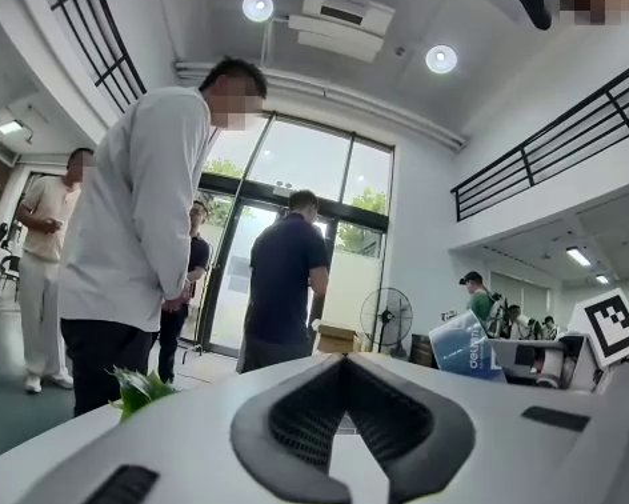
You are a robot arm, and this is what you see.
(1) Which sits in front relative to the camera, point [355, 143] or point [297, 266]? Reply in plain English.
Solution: Should be point [297, 266].
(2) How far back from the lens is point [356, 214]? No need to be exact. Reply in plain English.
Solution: The depth is 331 cm.
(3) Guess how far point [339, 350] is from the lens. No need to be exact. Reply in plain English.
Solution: Looks like 236 cm.
